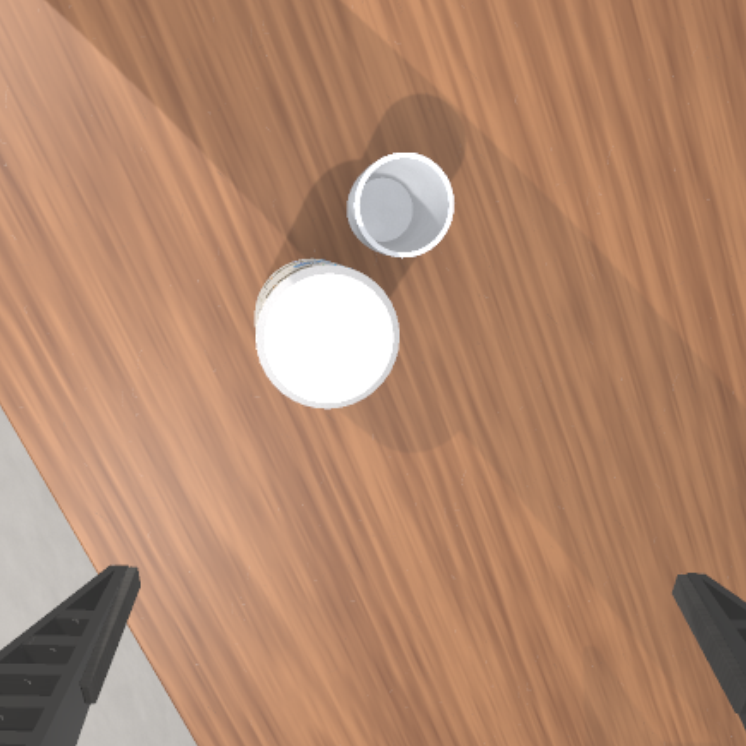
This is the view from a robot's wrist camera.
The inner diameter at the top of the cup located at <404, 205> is 50 mm.
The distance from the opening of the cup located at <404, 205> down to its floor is 67 mm.
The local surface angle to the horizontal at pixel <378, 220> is 0°.
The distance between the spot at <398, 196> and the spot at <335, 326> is 139 mm.
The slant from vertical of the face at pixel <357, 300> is 90°.
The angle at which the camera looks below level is 76°.
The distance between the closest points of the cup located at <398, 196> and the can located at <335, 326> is 17 mm.
